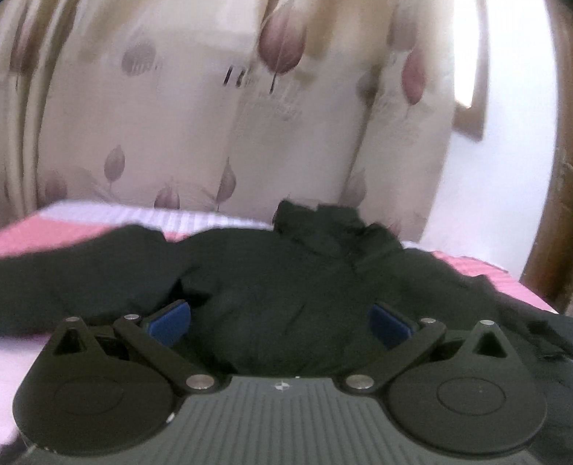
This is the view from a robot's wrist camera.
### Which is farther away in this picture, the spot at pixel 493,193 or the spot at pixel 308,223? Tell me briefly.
The spot at pixel 493,193, by depth.

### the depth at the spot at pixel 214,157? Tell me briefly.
Maybe 508 millimetres.

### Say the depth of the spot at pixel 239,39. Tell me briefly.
That's 429 millimetres.

